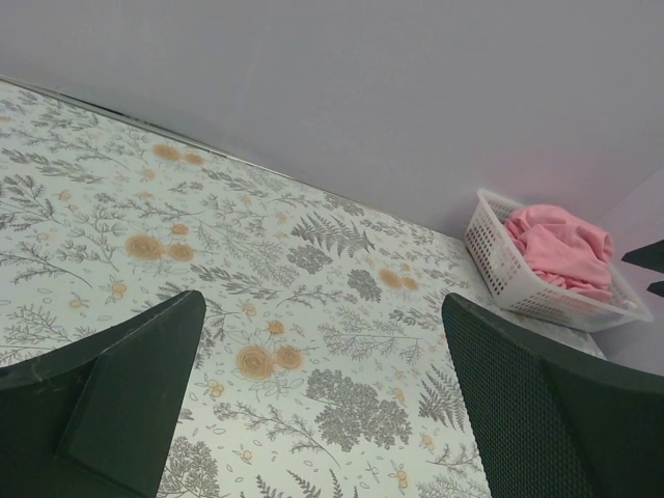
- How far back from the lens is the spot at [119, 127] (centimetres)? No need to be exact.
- 59 cm
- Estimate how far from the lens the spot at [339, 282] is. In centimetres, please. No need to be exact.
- 57 cm
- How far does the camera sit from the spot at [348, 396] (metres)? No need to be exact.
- 0.45 m
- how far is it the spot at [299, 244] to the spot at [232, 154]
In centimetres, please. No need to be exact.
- 23 cm
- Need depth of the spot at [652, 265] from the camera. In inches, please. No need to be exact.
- 20 in
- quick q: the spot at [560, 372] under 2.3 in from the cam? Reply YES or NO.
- NO
